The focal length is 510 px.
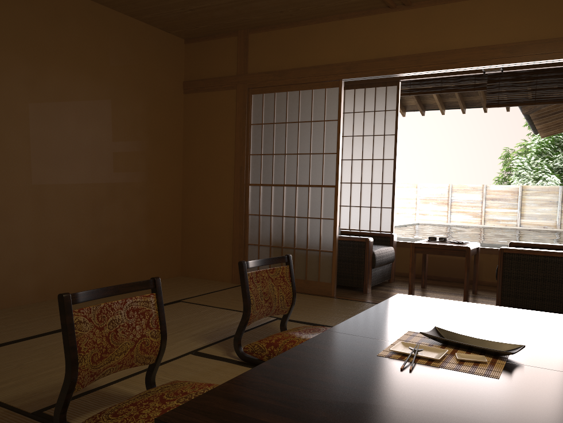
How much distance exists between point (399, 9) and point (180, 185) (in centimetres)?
274

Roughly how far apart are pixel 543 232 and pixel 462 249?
20.3ft

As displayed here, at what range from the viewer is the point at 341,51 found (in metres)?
4.51

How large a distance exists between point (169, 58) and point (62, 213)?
199 cm

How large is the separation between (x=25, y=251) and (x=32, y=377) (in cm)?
175

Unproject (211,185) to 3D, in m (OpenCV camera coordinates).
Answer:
(-0.72, -0.27, 5.25)

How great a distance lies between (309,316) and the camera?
381cm

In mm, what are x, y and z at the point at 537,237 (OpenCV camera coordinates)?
(4110, 420, 8154)

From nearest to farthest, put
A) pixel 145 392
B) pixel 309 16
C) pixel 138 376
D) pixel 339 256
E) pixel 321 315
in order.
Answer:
1. pixel 145 392
2. pixel 138 376
3. pixel 321 315
4. pixel 309 16
5. pixel 339 256

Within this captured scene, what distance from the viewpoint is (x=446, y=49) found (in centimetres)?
406

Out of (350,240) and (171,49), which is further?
(171,49)

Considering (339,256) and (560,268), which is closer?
(560,268)

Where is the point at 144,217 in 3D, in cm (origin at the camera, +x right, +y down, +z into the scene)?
(-134, 6, 499)

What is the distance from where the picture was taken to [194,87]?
17.5ft

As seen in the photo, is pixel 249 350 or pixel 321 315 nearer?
pixel 249 350

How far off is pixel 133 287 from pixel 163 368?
2.42 feet

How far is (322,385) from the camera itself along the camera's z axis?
1.48m

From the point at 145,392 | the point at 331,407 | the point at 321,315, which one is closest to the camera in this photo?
the point at 331,407

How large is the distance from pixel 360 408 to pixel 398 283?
14.0 feet

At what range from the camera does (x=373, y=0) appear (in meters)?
4.18

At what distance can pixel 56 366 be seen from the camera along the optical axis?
2.59m

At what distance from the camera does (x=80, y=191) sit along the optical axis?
14.2ft

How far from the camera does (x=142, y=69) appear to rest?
490 cm
